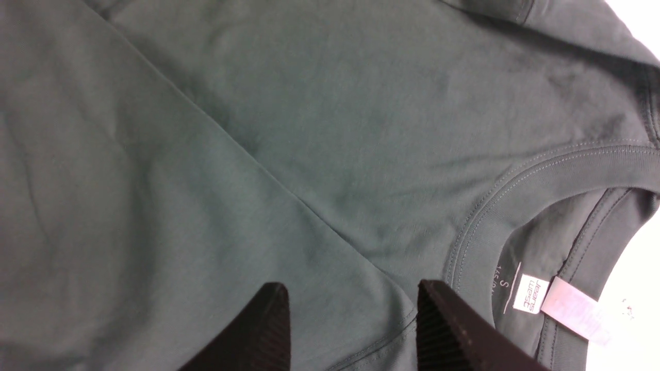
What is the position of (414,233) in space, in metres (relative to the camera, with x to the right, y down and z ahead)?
(0.043, 0.023, 0.269)

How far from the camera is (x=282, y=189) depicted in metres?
0.27

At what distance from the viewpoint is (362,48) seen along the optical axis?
0.891ft

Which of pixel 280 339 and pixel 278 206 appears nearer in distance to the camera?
pixel 280 339

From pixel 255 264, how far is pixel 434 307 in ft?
0.58

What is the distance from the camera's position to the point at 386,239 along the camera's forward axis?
27.1 centimetres

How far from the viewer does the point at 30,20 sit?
0.25 meters

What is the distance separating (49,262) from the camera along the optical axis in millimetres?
247

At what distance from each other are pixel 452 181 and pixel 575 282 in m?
0.09

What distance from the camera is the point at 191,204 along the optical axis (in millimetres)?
258

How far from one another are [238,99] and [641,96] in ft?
0.78

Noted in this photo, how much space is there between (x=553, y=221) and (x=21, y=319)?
11.32 inches

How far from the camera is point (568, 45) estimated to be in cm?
28.6

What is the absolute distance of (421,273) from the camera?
258 mm

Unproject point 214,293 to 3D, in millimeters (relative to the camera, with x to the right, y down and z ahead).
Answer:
(-69, 54, 256)

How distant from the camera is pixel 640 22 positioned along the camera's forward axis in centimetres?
29.5

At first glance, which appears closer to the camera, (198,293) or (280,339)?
(280,339)

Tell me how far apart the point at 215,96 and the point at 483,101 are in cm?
15.7

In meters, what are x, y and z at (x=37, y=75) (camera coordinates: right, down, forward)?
(-0.160, -0.063, 0.249)

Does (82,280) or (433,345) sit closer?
(433,345)

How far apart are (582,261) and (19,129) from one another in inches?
12.22
